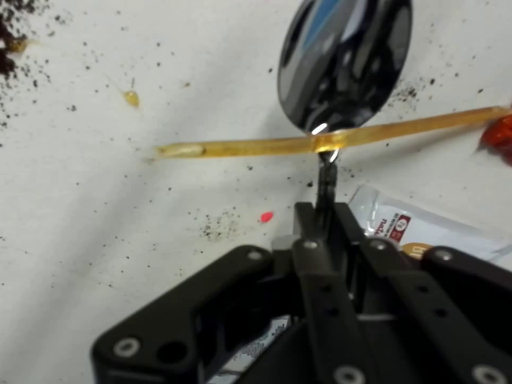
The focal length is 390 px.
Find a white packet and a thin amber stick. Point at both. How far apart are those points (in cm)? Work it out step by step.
White packet: pixel (389, 219), depth: about 20.6 cm
Thin amber stick: pixel (349, 137), depth: about 15.1 cm
Gap in the image plane: about 5.0 cm
Depth gap = 20.6 - 15.1 = 5.5 cm
Total distance = sqrt(gap in the image plane^2 + depth gap^2) = sqrt(5.0^2 + 5.5^2) = 7.4 cm
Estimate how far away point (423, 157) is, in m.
0.20
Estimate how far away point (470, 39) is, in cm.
16.8
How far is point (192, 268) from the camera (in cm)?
21.6
